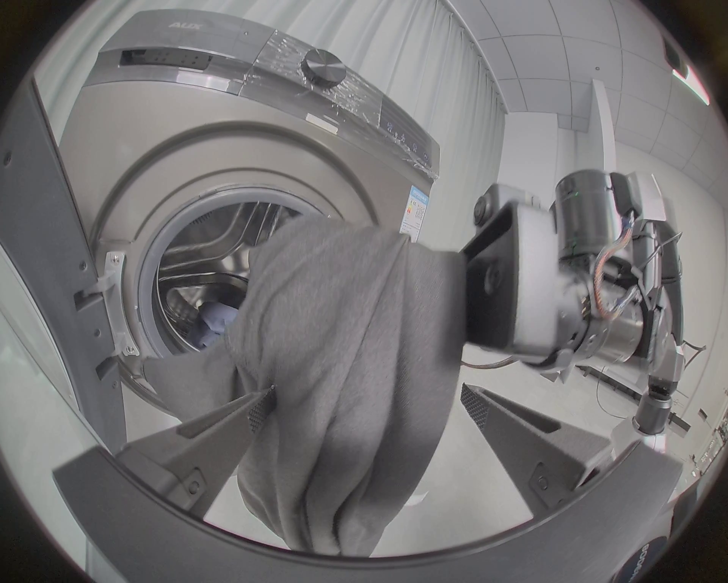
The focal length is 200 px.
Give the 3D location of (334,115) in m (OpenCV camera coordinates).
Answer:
(-0.039, -0.231, 0.207)

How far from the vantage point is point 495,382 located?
1.05 meters

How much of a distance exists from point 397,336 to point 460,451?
2.795ft

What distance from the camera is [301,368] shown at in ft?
0.26

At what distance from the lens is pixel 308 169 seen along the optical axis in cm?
23.1

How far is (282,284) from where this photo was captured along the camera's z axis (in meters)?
0.08

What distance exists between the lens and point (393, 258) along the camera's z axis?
79 mm

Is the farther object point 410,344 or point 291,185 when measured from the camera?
point 291,185

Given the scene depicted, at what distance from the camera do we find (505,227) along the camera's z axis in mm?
57

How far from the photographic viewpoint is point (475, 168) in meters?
1.57

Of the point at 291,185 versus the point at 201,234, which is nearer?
the point at 291,185

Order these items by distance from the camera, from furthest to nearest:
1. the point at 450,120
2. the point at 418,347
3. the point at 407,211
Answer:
the point at 450,120, the point at 407,211, the point at 418,347

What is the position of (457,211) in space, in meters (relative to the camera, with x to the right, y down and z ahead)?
(0.801, -0.675, 1.535)

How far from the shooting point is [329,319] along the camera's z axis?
78 millimetres

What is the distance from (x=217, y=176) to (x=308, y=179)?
0.11 meters

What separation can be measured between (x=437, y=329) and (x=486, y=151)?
8.429 feet

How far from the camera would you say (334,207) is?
0.28 meters

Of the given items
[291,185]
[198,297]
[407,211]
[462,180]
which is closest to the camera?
[291,185]

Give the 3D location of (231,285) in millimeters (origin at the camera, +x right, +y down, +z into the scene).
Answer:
(-355, -14, 468)

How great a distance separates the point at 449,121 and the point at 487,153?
3.186 ft

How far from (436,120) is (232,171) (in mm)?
1462

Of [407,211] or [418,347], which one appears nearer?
[418,347]

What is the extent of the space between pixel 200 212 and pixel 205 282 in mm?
351
